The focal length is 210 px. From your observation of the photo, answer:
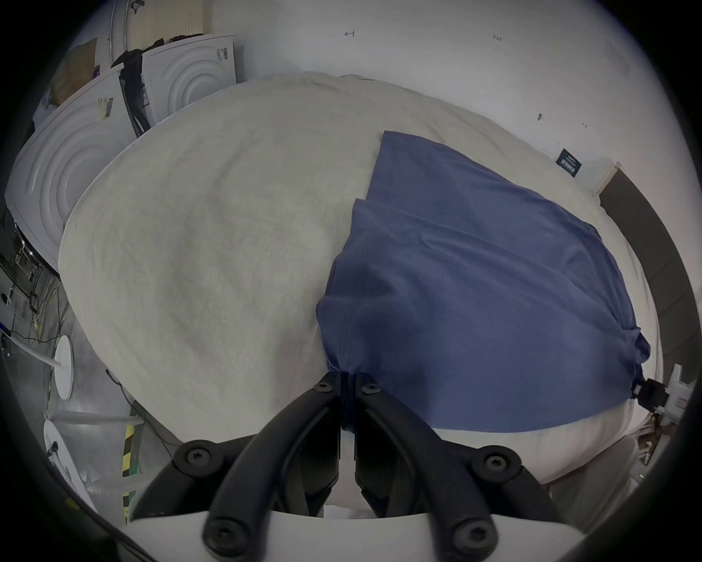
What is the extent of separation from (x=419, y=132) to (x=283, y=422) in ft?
1.262

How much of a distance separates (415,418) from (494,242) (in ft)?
0.575

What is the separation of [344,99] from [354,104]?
0.042 m

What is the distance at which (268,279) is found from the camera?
128 millimetres

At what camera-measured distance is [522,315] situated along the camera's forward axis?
0.136 m

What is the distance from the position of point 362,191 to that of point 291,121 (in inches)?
8.34

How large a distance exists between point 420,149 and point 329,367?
0.888ft

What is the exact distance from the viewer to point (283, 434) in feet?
0.177

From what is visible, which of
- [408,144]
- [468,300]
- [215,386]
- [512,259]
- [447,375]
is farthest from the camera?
[408,144]

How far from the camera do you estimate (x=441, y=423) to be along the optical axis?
0.106 metres

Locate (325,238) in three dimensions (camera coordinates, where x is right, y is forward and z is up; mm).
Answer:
(-19, 147, 31)

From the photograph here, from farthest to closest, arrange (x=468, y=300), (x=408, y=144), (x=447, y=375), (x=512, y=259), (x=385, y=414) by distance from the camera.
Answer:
(x=408, y=144)
(x=512, y=259)
(x=468, y=300)
(x=447, y=375)
(x=385, y=414)

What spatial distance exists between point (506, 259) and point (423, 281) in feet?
0.325

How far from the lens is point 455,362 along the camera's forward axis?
0.118 metres

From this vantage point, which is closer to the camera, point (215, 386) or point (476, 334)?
point (215, 386)

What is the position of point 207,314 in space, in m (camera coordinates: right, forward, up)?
(-0.092, 0.112, -0.021)

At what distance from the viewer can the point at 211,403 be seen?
0.089 m

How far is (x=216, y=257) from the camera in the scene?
131 millimetres

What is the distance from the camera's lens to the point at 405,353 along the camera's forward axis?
118 millimetres

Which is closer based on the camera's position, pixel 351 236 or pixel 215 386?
pixel 215 386

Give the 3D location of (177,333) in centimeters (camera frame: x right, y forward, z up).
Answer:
(-11.4, 10.3, -3.4)

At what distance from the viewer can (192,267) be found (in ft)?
0.412

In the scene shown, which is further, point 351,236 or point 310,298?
point 351,236
